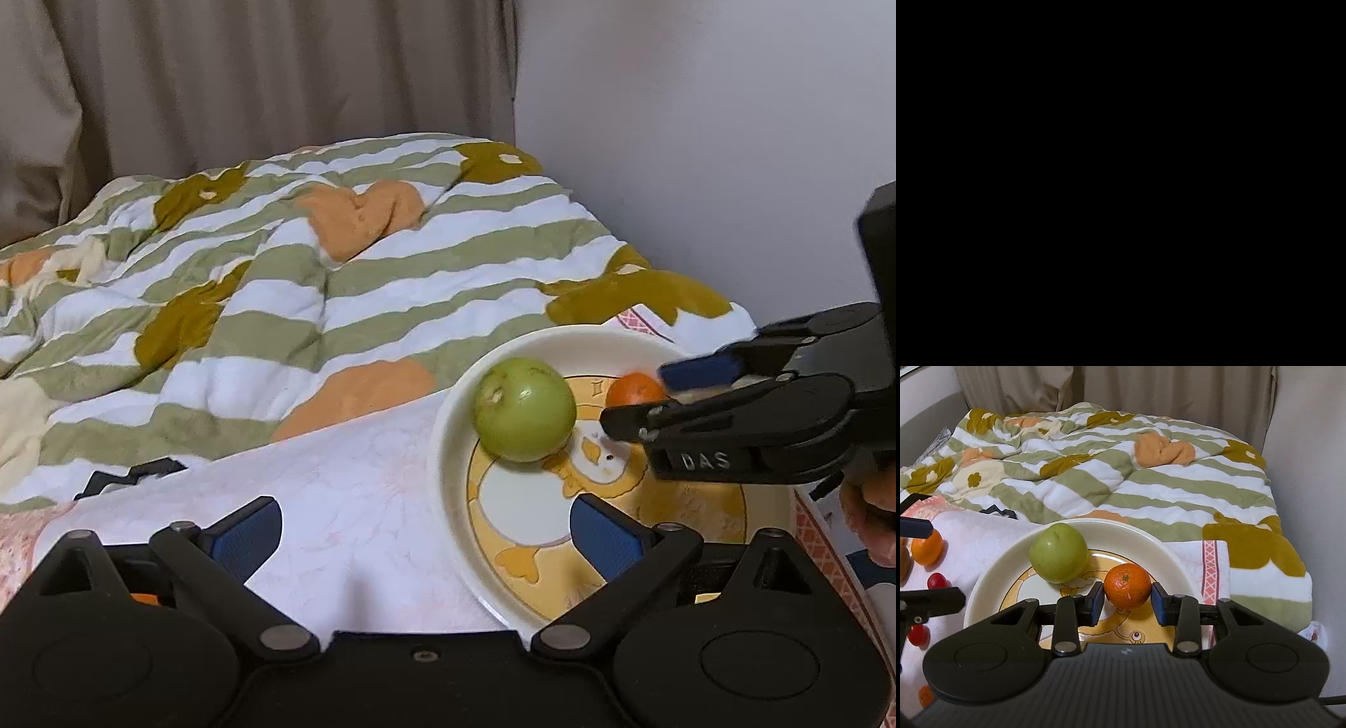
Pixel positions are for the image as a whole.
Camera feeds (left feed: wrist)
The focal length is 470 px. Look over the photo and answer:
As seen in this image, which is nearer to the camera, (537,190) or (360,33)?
(537,190)

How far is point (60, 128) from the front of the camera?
2.318 feet

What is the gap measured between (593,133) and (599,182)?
4.37 inches

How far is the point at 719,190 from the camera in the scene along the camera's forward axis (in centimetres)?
67.2

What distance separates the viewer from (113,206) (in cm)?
84.4

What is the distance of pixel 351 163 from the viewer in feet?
3.190

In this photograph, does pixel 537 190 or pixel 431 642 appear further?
pixel 537 190

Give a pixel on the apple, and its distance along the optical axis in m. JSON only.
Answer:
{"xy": [524, 408], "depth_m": 0.226}

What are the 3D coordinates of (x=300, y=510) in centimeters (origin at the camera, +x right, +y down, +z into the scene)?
(-7.8, 7.7, 23.5)

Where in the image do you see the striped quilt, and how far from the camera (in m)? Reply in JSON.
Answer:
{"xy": [275, 308], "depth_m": 0.573}

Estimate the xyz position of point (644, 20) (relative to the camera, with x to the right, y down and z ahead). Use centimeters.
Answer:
(36.4, -63.4, 64.4)

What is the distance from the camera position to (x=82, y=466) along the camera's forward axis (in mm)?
433

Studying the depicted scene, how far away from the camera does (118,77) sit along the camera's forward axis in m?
0.781

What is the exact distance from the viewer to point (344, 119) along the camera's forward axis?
1171 millimetres

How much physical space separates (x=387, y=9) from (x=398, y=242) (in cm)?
76.8

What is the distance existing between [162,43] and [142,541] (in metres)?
1.192

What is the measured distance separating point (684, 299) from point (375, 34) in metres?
1.045

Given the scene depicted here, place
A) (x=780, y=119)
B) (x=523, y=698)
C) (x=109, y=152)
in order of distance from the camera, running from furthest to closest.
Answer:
(x=109, y=152)
(x=780, y=119)
(x=523, y=698)

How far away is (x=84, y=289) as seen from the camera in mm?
624
